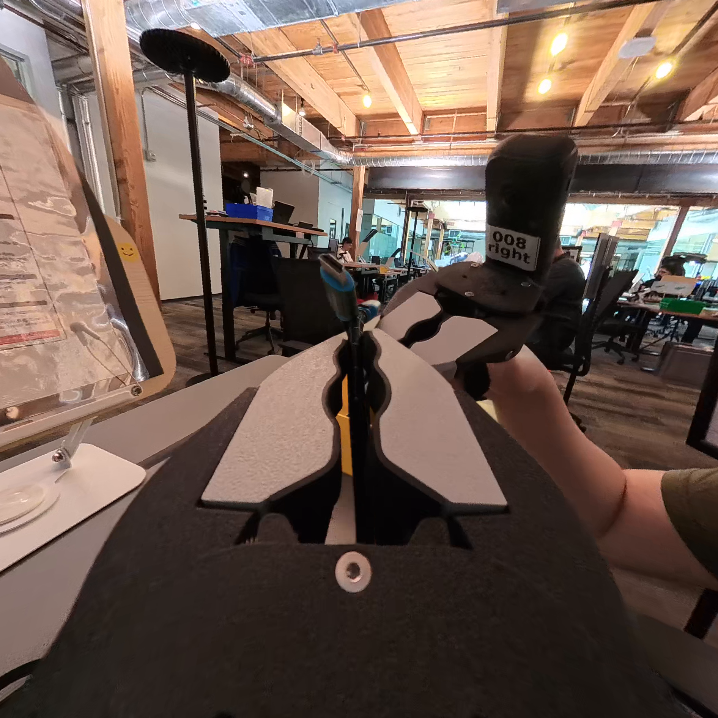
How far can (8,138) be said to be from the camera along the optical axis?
295 millimetres

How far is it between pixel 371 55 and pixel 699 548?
463.1 cm

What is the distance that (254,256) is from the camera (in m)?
3.15

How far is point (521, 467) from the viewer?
2.84 inches

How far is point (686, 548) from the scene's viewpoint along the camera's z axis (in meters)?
0.27

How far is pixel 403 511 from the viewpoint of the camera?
70mm

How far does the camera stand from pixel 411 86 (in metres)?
4.54

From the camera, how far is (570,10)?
2335 mm

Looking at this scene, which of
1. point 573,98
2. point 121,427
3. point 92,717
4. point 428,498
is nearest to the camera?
point 92,717

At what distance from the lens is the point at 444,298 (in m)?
0.22

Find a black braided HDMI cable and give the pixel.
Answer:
[357,388]

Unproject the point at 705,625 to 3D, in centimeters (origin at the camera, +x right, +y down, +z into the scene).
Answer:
(70.6, 54.3, 63.0)

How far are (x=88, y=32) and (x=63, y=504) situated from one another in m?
3.33

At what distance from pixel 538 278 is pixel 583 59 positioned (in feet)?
18.45

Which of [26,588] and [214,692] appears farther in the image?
[26,588]

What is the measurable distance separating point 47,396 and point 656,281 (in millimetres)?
5887

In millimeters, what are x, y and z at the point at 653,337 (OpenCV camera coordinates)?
(4660, -342, 4868)

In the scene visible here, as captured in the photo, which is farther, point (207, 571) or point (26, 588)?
point (26, 588)
